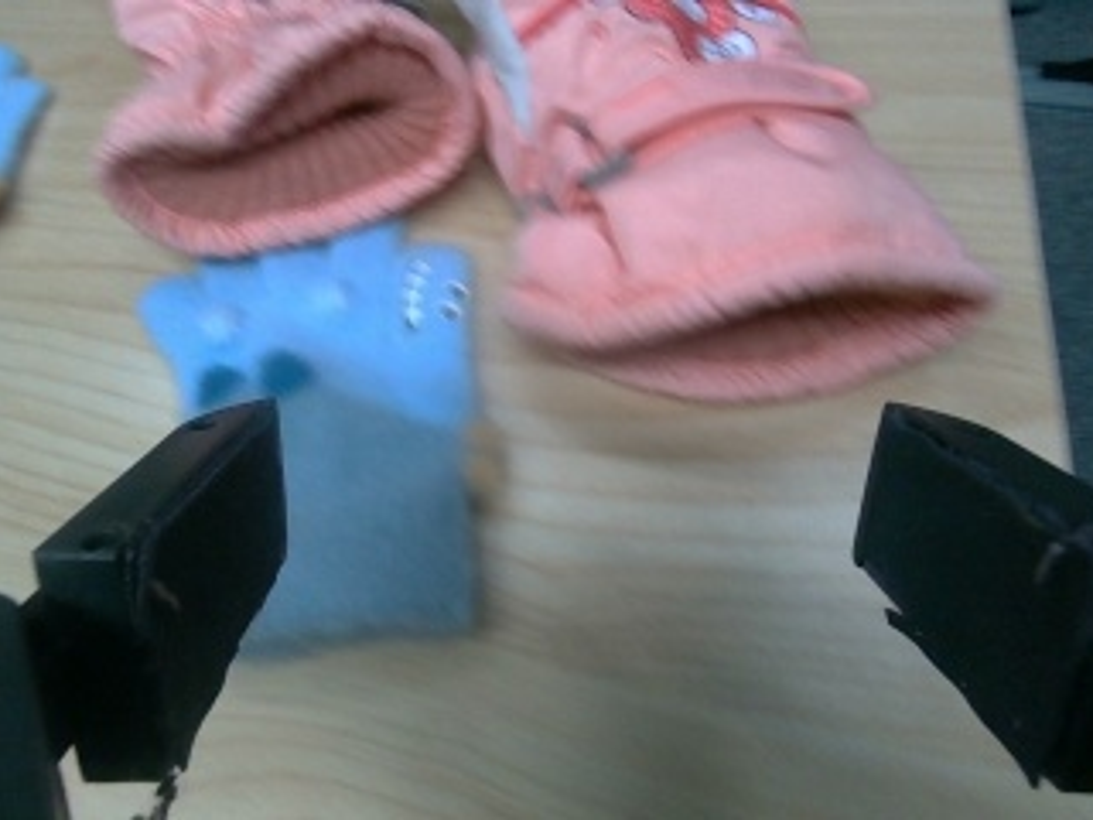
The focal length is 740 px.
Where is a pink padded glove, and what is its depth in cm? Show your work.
Pixel: (295, 128)
Endpoints: (107, 128), (476, 128)
Size in the image = 476 - 107 = 369 px
Physical size ~ 9.1 cm
Depth = focal length * physical size / size in the image = 740 * 9.1 / 369 = 18.2 cm
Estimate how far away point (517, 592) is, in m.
0.155
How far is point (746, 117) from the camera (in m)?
0.159
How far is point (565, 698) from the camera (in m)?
0.144
